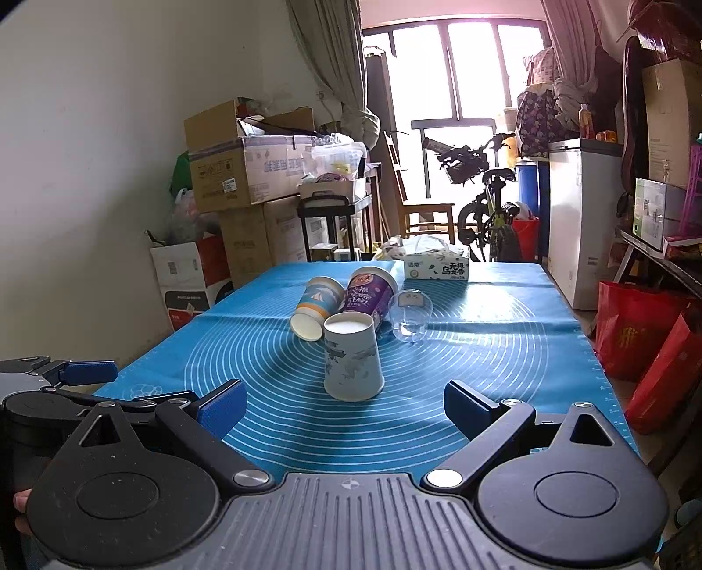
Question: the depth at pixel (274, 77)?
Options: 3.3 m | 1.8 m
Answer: 1.8 m

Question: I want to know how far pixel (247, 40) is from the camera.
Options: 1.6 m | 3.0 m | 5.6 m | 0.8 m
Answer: 1.6 m

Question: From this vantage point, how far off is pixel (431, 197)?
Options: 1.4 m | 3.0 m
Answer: 3.0 m

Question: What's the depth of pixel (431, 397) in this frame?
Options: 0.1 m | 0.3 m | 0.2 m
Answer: 0.3 m

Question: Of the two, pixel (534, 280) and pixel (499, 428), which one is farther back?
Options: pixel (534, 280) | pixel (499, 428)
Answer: pixel (534, 280)

